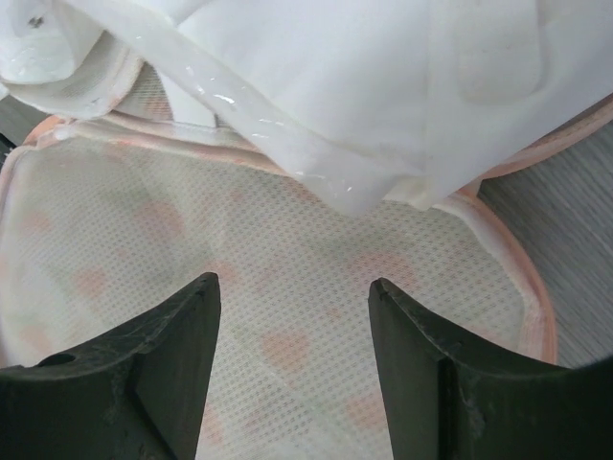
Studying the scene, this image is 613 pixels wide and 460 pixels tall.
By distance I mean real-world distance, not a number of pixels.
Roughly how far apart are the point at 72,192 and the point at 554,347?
248 millimetres

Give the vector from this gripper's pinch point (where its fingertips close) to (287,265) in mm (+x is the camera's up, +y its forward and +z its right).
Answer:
(3, 41, -4)

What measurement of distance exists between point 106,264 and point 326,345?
0.125m

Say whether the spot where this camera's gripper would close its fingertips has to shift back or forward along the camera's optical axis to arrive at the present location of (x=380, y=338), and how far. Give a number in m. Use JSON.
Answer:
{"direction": "back", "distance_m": 0.024}

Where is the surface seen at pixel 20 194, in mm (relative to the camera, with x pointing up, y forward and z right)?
(21, 243, -171)

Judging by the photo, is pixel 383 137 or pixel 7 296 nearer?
pixel 383 137

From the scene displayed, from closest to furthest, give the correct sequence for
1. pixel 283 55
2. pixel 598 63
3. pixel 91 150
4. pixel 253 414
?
1. pixel 598 63
2. pixel 283 55
3. pixel 253 414
4. pixel 91 150

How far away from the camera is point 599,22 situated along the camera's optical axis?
3.55 inches

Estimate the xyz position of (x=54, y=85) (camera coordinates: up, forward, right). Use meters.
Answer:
(0.063, 0.179, -0.110)

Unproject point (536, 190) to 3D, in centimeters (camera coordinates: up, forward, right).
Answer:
(1.5, 16.2, 9.0)

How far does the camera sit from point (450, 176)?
129mm

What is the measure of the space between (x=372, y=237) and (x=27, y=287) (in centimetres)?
20.5

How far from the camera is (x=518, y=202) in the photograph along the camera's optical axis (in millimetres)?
167

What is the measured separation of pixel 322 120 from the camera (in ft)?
0.440

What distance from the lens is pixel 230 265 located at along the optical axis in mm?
201

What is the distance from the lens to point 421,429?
0.085 m

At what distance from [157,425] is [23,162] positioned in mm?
224

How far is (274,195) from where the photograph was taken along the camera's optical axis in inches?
7.66

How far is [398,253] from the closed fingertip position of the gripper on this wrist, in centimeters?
5.3

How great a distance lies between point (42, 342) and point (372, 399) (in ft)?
0.630

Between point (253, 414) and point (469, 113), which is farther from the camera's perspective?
point (253, 414)

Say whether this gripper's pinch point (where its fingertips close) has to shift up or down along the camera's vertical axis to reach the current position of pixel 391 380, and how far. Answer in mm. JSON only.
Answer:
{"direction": "down", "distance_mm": 21}

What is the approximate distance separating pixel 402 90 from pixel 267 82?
4.3 cm

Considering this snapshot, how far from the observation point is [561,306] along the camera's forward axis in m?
0.187

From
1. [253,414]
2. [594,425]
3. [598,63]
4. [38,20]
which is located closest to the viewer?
[594,425]

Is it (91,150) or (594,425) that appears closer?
(594,425)

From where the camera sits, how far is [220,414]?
0.191m
